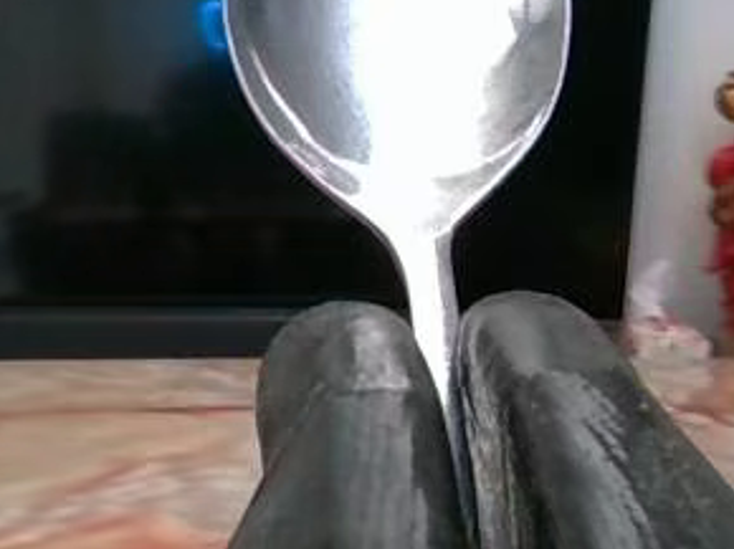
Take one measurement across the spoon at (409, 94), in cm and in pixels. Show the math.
Real size ~ 3.6 cm
Opposite edges: (246, 94), (558, 94)
Apparent size = 558 - 246 = 312 px
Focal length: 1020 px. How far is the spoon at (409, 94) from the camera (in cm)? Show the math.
Distance = focal length * real size / apparent size = 1020 * 3.6 / 312 = 11.8 cm
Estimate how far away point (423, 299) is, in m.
0.110
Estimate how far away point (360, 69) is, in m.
0.115
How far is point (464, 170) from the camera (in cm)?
11.5
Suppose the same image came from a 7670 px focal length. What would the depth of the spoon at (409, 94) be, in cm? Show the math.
Distance = focal length * real size / apparent size = 7670 * 3.6 / 312 = 88.5 cm
